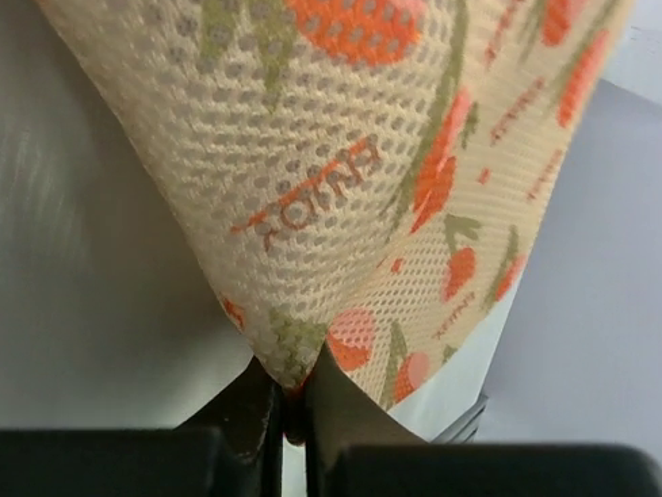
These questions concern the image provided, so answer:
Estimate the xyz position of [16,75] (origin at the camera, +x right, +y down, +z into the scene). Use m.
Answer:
(-0.046, -0.025, 0.075)

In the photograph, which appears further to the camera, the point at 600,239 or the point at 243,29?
the point at 600,239

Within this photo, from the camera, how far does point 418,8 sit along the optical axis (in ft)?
0.29

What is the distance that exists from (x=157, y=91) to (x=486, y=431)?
678 mm

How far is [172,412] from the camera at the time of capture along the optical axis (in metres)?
0.13

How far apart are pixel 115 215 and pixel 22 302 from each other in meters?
0.02

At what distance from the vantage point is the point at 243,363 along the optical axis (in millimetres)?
152

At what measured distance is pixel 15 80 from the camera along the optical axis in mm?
75

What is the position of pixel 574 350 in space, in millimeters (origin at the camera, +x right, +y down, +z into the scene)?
(278, 117, 617)

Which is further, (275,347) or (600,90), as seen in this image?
(600,90)

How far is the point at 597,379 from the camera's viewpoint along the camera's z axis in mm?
606

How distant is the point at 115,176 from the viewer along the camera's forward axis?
95 millimetres

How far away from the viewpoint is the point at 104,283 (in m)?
0.10

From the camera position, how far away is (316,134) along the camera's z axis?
3.39 inches

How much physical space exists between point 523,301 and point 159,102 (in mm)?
628

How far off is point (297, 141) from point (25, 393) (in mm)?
66

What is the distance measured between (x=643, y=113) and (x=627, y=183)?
0.08 m

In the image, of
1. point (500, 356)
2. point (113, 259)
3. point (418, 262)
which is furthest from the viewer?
point (500, 356)

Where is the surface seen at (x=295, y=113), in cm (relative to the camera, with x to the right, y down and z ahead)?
(-0.6, -2.1, 8.2)

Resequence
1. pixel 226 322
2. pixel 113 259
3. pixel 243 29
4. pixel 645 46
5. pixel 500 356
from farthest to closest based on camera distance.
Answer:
1. pixel 500 356
2. pixel 645 46
3. pixel 226 322
4. pixel 113 259
5. pixel 243 29

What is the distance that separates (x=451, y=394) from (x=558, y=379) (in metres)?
0.23

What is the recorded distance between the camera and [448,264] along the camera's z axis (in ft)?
0.57

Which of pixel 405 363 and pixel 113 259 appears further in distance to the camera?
pixel 405 363
